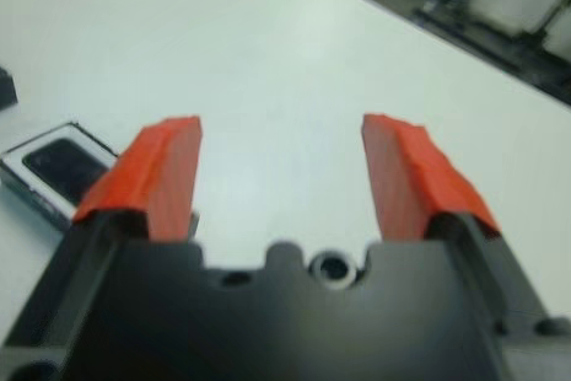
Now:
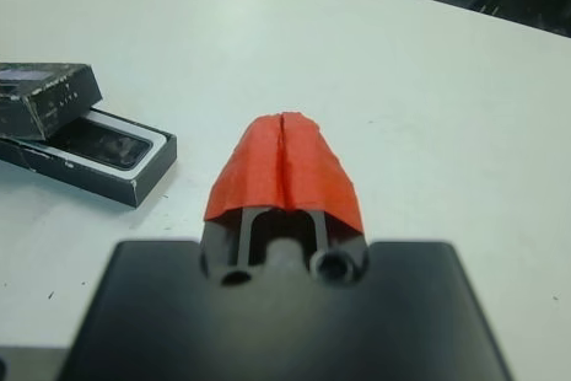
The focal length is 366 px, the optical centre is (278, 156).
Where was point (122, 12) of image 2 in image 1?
[193, 32]
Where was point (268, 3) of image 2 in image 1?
[347, 52]
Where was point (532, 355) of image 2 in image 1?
out of view
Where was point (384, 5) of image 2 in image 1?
[474, 82]
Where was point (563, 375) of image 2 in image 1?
out of view
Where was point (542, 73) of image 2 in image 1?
out of view
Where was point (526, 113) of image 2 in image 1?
out of view
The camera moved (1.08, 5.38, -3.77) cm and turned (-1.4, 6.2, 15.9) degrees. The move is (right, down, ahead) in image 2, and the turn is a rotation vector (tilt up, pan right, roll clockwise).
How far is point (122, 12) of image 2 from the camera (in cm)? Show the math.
Match in image 1: (193, 32)
Lens distortion: small
Corrected for the turn = (193, 32) rotated by (1.4, -6.2, -15.9) degrees = (116, 52)
Shift in y = 52 - 12 = 40 px
Pixels from centre = 52 - 156 = -104 px
Depth = (focal length · move down - pixels from centre · move ahead) / shift = (366 · 5.38 - (-104) · (-3.77)) / 40 = (1969.08 - 392.08) / 40 = 1577 / 40 = 39.4 cm
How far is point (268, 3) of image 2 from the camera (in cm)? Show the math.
Match in image 1: (347, 52)
Lens distortion: small
Corrected for the turn = (347, 52) rotated by (1.4, -6.2, -15.9) degrees = (275, 34)
Shift in y = 34 - 3 = 31 px
Pixels from centre = 34 - 156 = -122 px
Depth = (focal length · move down - pixels from centre · move ahead) / shift = (366 · 5.38 - (-122) · (-3.77)) / 31 = (1969.08 - 459.94) / 31 = 1509.14 / 31 = 48.7 cm
